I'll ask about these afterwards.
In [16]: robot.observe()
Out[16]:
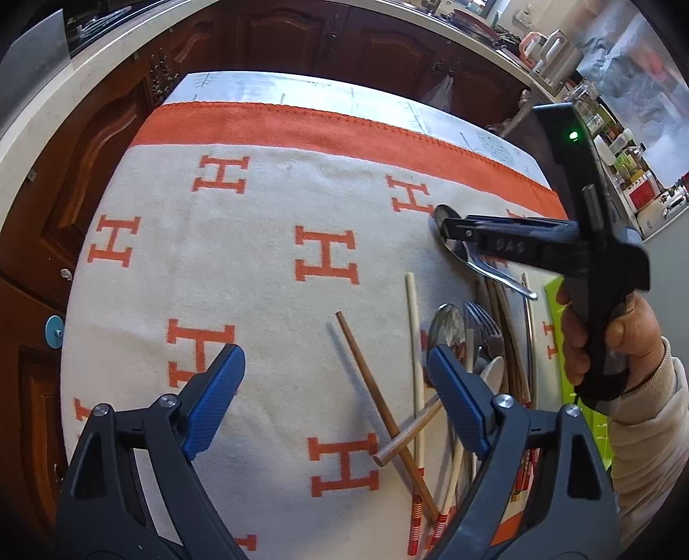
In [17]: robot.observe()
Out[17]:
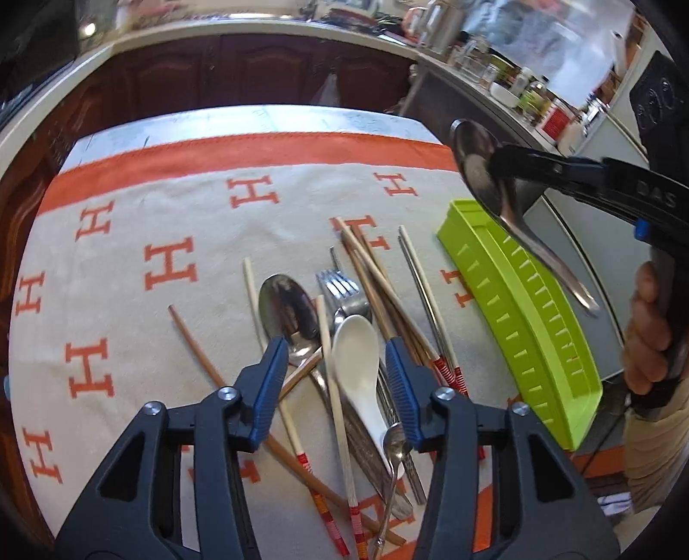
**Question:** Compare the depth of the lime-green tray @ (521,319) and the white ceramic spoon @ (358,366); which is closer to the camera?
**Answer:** the white ceramic spoon

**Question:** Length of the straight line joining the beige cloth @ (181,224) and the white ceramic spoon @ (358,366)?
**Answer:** about 182 mm

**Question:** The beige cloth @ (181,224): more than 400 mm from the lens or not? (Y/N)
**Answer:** N

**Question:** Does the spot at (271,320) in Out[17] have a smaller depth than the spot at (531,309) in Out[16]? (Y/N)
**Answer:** Y

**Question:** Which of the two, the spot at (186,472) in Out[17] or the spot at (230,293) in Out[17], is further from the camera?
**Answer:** the spot at (230,293) in Out[17]

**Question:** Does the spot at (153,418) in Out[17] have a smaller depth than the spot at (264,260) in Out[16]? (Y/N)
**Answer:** Y

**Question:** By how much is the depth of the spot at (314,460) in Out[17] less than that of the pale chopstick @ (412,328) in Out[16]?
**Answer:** 43 mm

